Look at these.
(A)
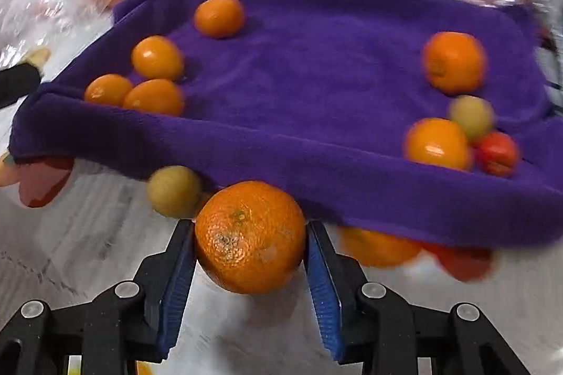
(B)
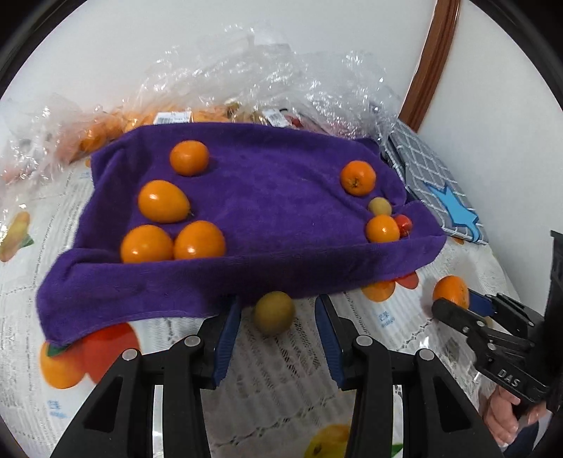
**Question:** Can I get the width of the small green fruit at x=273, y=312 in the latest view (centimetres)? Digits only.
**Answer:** 2.6

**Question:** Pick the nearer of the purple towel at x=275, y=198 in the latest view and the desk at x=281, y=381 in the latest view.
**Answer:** desk

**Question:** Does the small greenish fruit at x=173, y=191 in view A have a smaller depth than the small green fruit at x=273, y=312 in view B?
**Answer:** no

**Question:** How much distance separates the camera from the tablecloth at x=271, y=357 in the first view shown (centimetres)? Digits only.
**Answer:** 10.7

